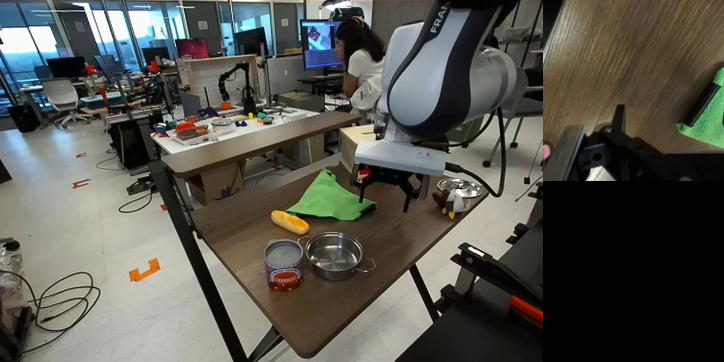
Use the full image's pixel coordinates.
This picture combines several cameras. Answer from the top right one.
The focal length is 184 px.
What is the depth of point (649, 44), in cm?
16.1
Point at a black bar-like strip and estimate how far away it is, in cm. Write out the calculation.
Position in the image: (702, 105)
Endpoints: (686, 125), (715, 83)
Size in the image = sqrt((715 - 686)^2 + (125 - 83)^2) = 51 px
Actual size ≈ 5.0 cm
Distance from the camera = focal length * actual size / size in the image = 184 * 5.0 / 51 = 18.0 cm
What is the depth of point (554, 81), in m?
0.168
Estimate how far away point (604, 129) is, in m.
0.117
